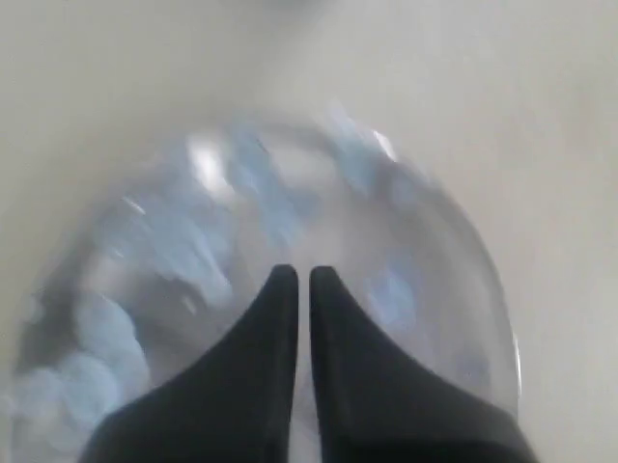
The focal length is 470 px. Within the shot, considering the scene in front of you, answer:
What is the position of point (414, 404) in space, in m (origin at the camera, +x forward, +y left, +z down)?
(0.064, -0.014, 0.026)

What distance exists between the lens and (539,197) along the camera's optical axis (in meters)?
0.199

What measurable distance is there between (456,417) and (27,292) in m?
0.130

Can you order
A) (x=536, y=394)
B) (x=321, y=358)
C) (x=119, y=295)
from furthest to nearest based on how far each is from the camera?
(x=536, y=394), (x=119, y=295), (x=321, y=358)

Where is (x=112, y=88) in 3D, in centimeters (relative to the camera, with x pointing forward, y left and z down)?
(15.0, 6.1, -3.8)

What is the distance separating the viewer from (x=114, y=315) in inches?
5.98

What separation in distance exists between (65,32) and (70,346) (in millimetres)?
97

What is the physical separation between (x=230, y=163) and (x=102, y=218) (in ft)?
0.143

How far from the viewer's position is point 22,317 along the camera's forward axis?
0.467ft

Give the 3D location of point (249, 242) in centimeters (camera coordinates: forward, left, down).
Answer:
(16.5, 2.0, 1.1)

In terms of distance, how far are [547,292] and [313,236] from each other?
0.104 metres

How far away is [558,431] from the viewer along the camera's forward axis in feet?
0.659

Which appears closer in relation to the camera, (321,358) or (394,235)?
(321,358)

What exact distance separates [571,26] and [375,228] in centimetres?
12.4

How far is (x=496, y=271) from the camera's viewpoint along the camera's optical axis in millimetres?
194

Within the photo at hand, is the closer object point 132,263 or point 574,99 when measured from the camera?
point 132,263

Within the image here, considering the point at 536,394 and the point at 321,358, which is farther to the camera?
the point at 536,394

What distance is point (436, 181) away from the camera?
0.187 meters

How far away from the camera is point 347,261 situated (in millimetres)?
177

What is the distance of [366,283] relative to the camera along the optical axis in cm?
18.0

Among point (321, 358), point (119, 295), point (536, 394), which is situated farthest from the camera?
point (536, 394)

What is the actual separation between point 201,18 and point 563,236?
16.8 cm

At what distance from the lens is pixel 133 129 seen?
0.496ft
